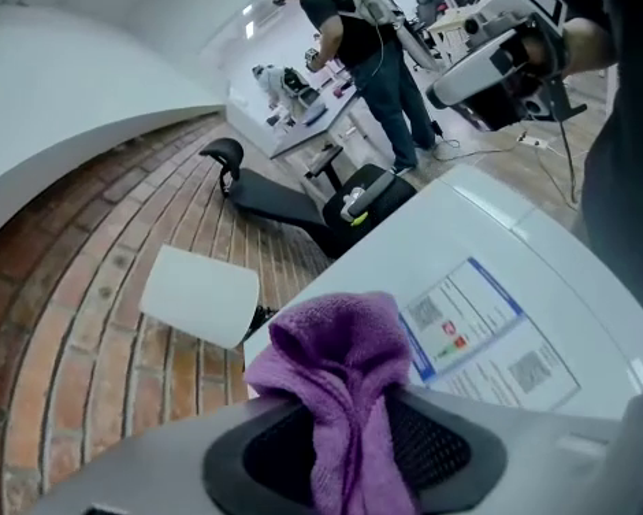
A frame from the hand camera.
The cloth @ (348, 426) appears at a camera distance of 7.7 cm.
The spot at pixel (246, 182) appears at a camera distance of 92.7 cm.
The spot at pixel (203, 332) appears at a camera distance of 31.1 cm.
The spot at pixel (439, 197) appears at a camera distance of 14.3 cm.
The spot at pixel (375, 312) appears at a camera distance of 9.5 cm.
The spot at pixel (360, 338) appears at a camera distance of 9.3 cm.
